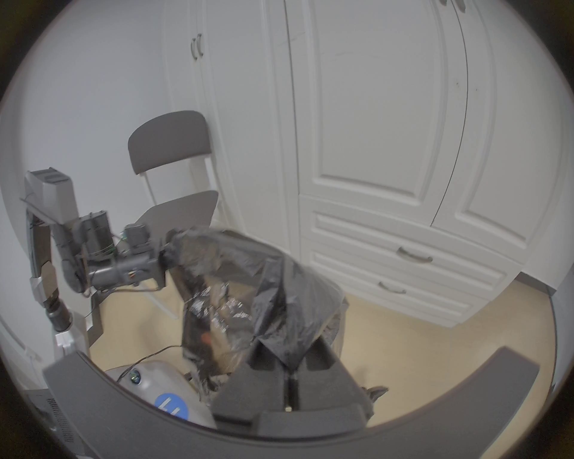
**Question:** Am I right that the surface at (274, 160) is closer to the camera than the surface at (286, 140), or not?
[a] Yes
[b] No
**Answer:** b

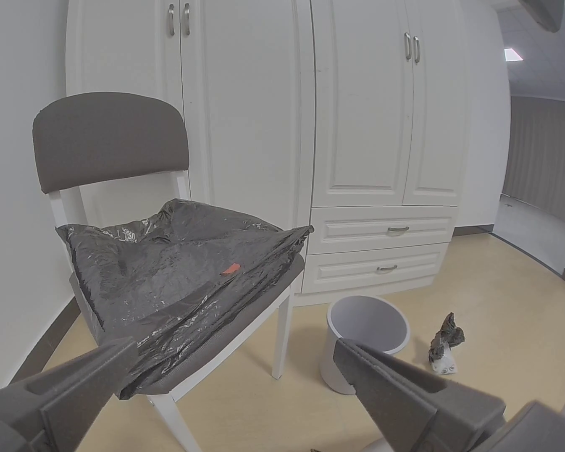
**Question:** Am I right that the surface at (280, 181) is closer to the camera than the surface at (231, 330), or not?
[a] No
[b] Yes
**Answer:** a

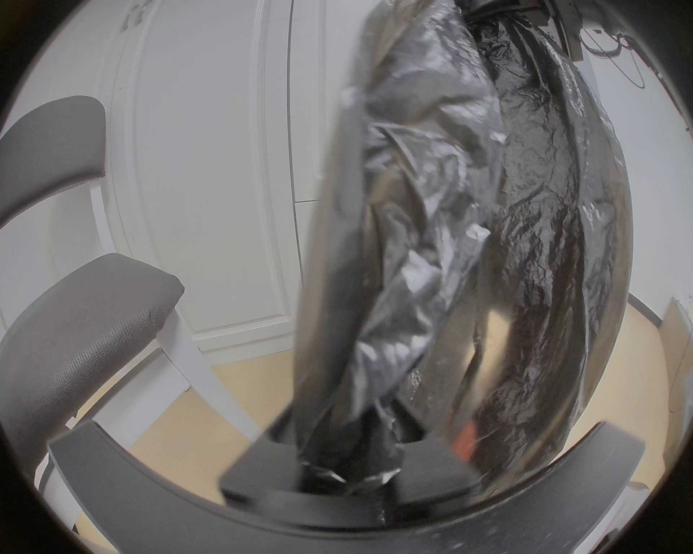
**Question:** Am I right that the surface at (270, 331) is closer to the camera than the surface at (236, 254), or not?
[a] Yes
[b] No
**Answer:** b

